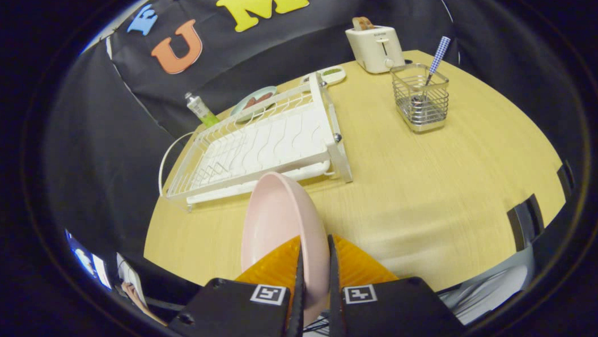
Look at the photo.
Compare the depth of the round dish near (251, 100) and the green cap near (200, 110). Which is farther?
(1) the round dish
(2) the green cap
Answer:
(1) the round dish
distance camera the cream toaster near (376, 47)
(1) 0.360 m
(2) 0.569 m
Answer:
(1) 0.360 m
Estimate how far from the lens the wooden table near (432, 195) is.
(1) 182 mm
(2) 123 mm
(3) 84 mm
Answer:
(1) 182 mm
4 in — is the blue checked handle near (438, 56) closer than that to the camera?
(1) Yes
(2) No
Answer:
(2) No
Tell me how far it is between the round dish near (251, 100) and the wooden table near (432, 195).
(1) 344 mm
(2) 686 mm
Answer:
(2) 686 mm
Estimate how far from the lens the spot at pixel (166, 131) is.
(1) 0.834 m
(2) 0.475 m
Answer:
(1) 0.834 m
